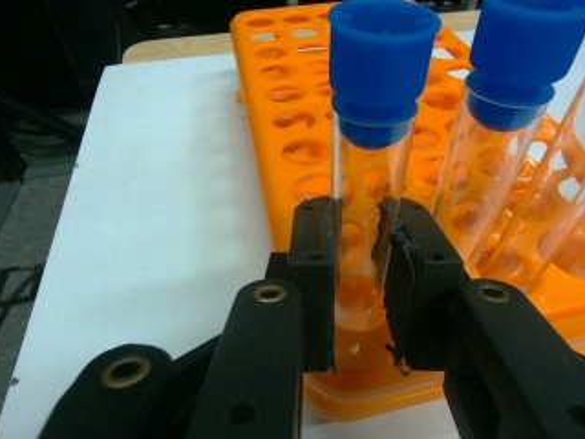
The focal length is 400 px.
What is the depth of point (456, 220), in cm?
8.1
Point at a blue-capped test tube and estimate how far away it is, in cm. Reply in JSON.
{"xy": [531, 32], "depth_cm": 5.0}
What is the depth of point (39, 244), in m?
1.000
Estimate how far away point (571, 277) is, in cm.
11.2
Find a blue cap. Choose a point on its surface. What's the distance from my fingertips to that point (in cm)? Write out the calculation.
Where the fingertips would meet: at (353, 246), depth ~ 11.4 cm
Blue cap: at (382, 30), depth ~ 5.4 cm
Forward = object depth - fingertip depth = 5.4 - 11.4 = -6.0 cm
Right of the fingertips ~ -0.1 cm
Down from the fingertips ~ -3.3 cm
Straight-line distance = sqrt(forward**2 + right**2 + down**2) = sqrt((-6.0)**2 + (-0.1)**2 + (-3.3)**2) = 6.8 cm
